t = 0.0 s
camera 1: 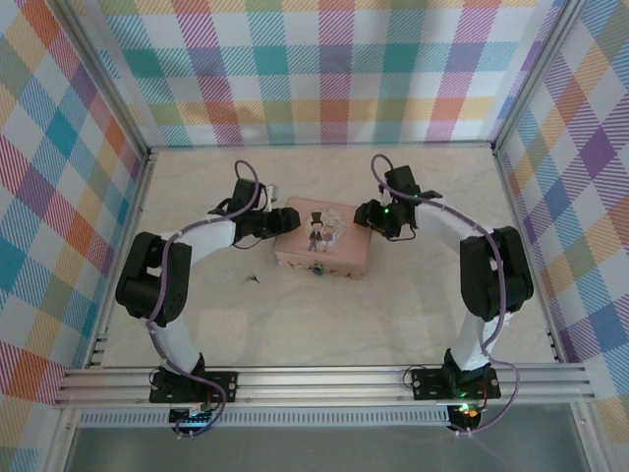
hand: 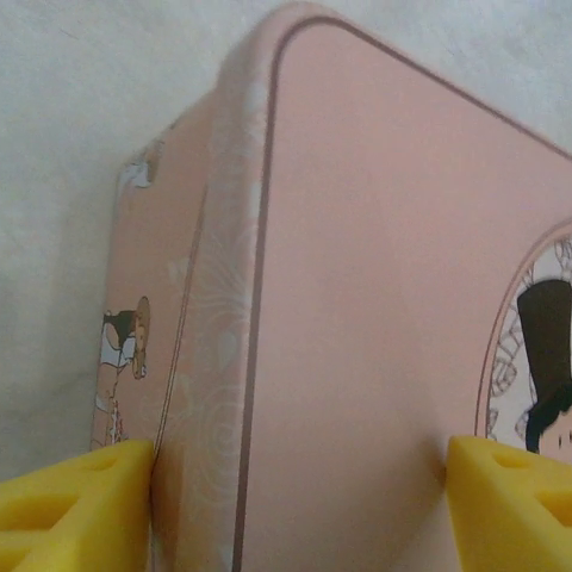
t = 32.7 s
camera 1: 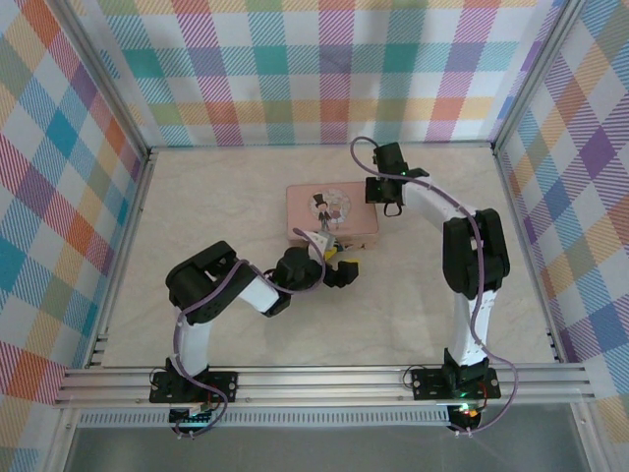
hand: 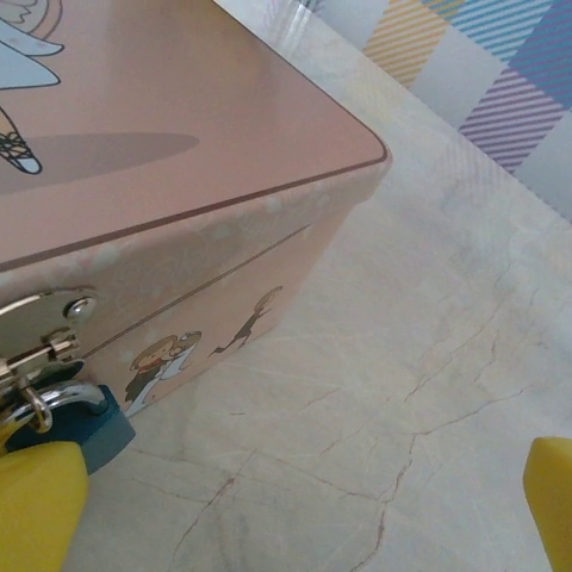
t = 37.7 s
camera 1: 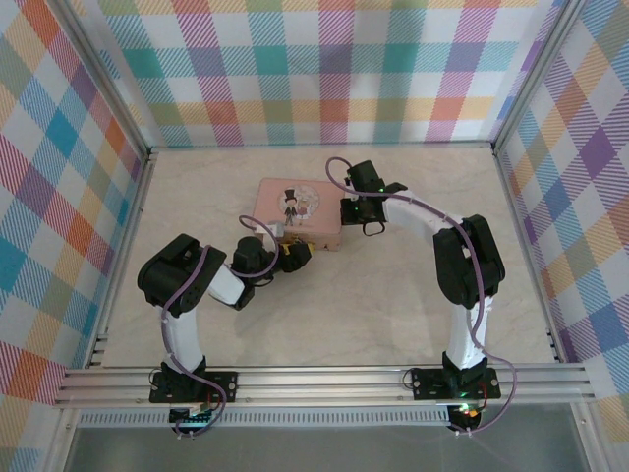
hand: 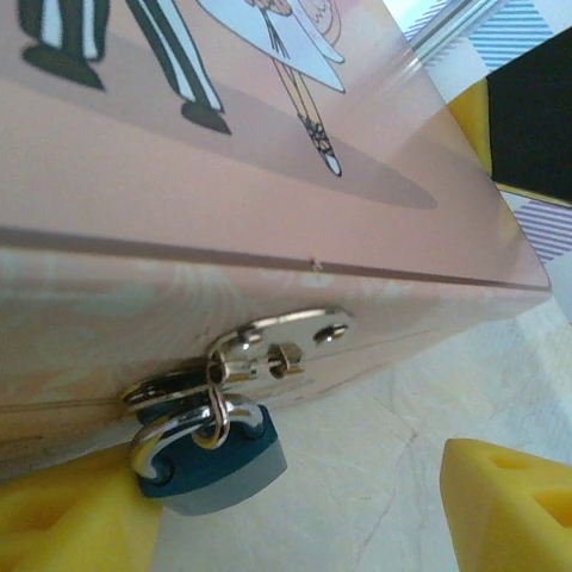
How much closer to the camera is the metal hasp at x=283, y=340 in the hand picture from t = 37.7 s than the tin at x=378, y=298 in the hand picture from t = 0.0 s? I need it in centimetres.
2.3 centimetres.
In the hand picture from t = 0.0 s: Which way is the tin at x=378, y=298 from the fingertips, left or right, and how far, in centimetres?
1.5 centimetres right.
